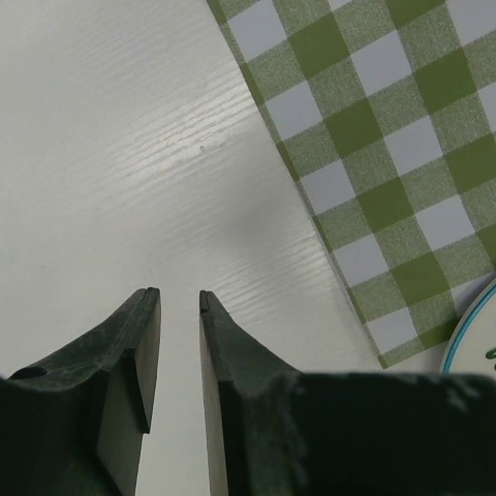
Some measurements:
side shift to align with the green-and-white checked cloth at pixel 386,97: 10.9 cm right
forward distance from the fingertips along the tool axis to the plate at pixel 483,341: 2.9 cm
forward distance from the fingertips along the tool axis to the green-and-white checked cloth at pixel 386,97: 12.0 cm
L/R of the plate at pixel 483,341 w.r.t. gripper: Right
